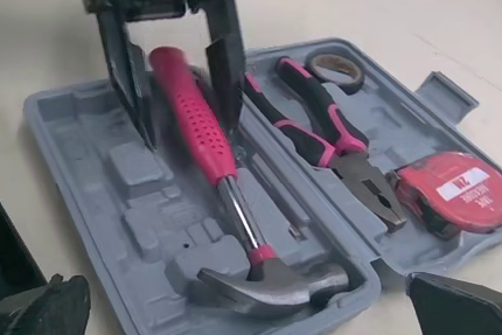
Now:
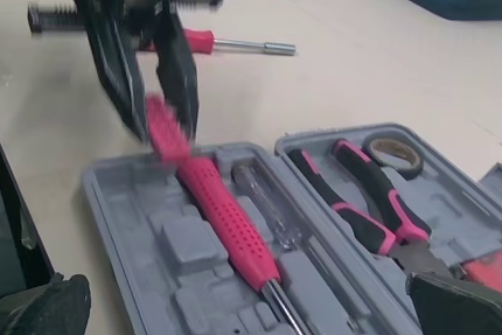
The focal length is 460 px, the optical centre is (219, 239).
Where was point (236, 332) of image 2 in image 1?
[185, 246]
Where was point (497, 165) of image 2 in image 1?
[433, 74]
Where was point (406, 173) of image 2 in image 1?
[348, 88]
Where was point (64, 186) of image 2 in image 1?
[8, 119]
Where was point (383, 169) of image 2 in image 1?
[324, 85]
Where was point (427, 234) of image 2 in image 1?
[365, 144]
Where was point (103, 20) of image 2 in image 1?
moved
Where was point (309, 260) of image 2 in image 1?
[253, 176]
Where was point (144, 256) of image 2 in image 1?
[93, 182]
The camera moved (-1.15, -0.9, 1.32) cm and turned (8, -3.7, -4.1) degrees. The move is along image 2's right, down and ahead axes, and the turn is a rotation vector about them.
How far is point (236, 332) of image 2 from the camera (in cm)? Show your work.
Same point in image 1: (185, 246)
Lens distortion: small
Corrected for the turn = (185, 246) rotated by (-8, 3.7, 4.1) degrees = (212, 309)
Shift in x = 212 - 236 = -24 px
Pixels from centre = 212 - 219 = -7 px
Depth = (focal length · move right - pixels from centre · move ahead) / shift = (460 · (-1.15) - (-7) · 1.32) / (-24) = (-529 - (-9.24)) / (-24) = -519.76 / (-24) = 21.7 cm
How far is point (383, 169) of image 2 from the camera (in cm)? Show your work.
Same point in image 1: (324, 85)
Lens distortion: small
Corrected for the turn = (324, 85) rotated by (-8, 3.7, 4.1) degrees = (360, 160)
Shift in x = 360 - 383 = -23 px
Pixels from centre = 360 - 219 = 141 px
Depth = (focal length · move right - pixels from centre · move ahead) / shift = (460 · (-1.15) - 141 · 1.32) / (-23) = (-529 - 186.12) / (-23) = -715.12 / (-23) = 31.1 cm
